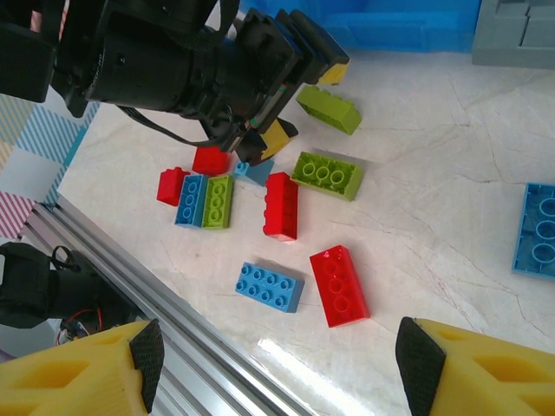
As pictured, are the gripper fingers to the left or the right of the lime brick located at 338,178?
(a) left
(b) right
(a)
Work out the camera-relative left/right, up/down and forward/back move that takes the lime brick located at 338,178 to the spot where the light blue brick located at 278,290 is.
(a) 57 mm to the left; 106 mm up; 6 mm back
(b) 57 mm to the right; 106 mm down; 6 mm back
(c) 57 mm to the left; 106 mm down; 6 mm back
(d) 57 mm to the right; 106 mm up; 6 mm back
(c)
